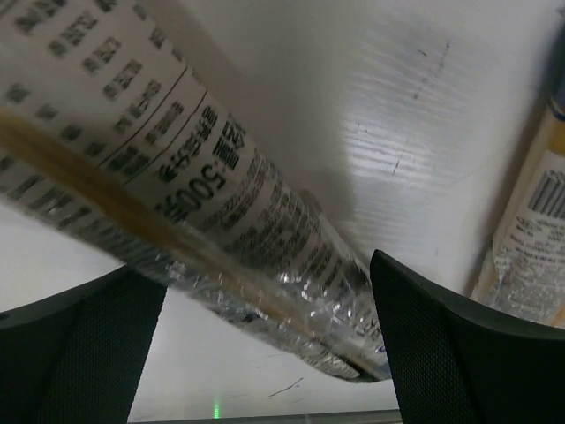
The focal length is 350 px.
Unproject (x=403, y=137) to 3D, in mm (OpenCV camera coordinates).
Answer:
(45, -29, 129)

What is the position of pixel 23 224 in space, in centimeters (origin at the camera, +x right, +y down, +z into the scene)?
(-9.8, 0.4, 13.0)

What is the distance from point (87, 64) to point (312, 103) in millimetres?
68

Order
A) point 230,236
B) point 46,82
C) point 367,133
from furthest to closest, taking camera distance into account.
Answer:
point 367,133
point 230,236
point 46,82

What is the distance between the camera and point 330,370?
180mm

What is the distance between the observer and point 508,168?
0.147 meters

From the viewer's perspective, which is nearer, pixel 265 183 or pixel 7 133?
pixel 7 133

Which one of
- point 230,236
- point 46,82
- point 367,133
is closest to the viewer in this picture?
point 46,82

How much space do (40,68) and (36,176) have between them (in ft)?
0.085

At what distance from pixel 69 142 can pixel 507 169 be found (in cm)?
16.0

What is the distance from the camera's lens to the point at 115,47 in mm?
68

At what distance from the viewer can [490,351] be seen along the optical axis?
0.060 m

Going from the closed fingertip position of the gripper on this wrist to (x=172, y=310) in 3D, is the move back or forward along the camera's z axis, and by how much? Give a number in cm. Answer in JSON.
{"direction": "forward", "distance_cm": 3.5}

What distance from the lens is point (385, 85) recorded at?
4.44 inches

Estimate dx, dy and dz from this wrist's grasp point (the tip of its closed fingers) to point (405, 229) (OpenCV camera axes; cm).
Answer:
(6.5, -1.0, 1.7)

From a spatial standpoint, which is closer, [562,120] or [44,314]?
[44,314]

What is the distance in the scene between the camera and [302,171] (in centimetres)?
13.3

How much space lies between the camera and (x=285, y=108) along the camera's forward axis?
4.46 inches

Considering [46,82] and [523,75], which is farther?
[523,75]

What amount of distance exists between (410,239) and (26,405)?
6.18 inches

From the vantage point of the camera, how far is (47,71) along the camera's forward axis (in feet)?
0.207

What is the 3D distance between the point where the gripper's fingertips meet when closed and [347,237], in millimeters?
40

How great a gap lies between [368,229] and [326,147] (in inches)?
2.08

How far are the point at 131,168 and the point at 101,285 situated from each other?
0.041 metres

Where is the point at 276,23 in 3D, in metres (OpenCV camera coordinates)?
(-0.002, -0.053, 0.095)

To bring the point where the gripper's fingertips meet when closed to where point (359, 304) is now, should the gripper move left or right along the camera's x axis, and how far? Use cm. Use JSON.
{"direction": "right", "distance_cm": 3.9}

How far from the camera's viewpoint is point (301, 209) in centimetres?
11.4
